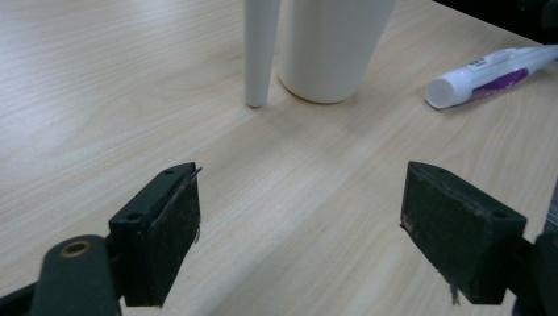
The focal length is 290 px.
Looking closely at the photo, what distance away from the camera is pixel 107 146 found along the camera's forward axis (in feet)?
0.577

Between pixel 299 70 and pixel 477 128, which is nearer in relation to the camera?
pixel 299 70

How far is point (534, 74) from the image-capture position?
320 mm

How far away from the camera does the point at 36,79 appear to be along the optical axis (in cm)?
20.5

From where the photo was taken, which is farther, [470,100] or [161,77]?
[470,100]

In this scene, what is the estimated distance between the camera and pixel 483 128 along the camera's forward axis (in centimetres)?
24.4

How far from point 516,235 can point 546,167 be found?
0.729 ft

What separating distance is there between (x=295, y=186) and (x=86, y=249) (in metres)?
0.126

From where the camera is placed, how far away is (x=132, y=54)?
24.2 cm

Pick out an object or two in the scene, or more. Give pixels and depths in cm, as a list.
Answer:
- cup [332, 46]: 19.2 cm
- brush handle [259, 53]: 17.9 cm

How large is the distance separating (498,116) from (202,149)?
26.2 centimetres

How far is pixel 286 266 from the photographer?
14.4 cm

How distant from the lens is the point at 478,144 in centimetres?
22.9

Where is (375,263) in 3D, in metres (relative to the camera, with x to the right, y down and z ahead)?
(0.051, 0.056, 0.152)

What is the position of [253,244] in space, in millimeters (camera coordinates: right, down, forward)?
(-14, 45, 149)

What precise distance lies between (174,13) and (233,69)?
11.7cm

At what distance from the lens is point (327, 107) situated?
0.759 ft

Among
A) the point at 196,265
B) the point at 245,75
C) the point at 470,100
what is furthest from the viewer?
the point at 470,100
